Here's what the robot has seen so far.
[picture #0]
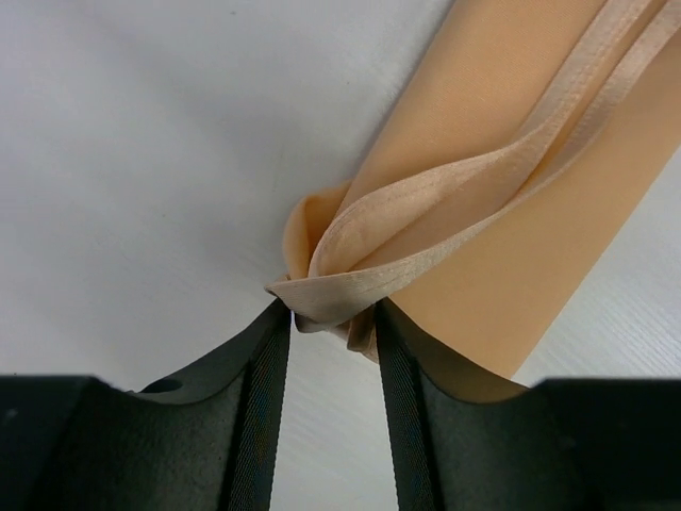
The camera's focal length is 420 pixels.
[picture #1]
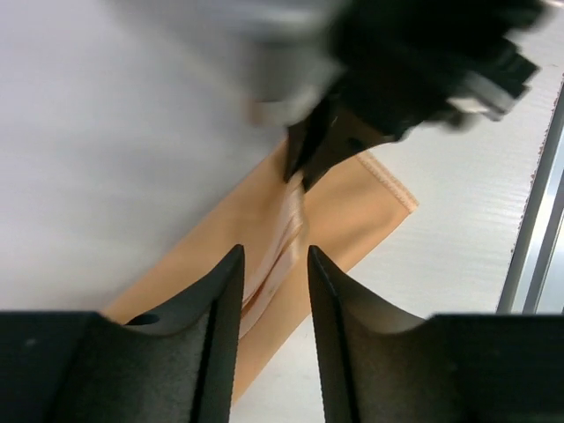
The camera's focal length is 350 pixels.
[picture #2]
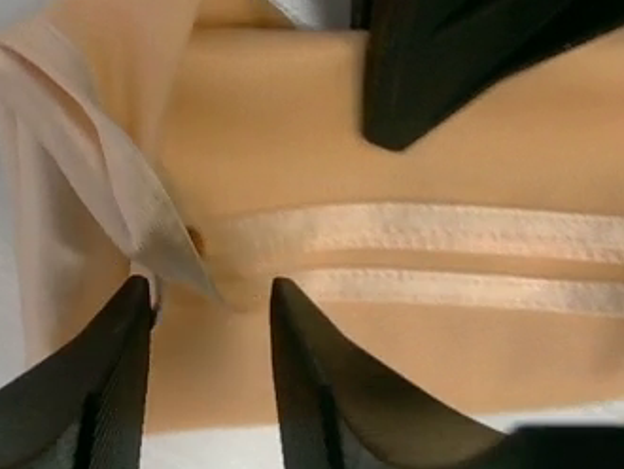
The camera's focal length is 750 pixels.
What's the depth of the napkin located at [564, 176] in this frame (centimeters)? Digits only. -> 17.9
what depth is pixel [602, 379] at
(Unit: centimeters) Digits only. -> 19.0
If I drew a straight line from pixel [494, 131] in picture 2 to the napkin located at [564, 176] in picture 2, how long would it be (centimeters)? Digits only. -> 2.0
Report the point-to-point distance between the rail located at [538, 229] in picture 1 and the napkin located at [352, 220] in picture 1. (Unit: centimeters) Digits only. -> 13.6
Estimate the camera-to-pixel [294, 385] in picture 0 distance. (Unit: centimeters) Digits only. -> 19.0
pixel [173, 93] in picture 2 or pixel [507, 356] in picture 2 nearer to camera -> pixel [173, 93] in picture 2
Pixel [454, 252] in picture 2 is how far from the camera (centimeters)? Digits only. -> 17.8
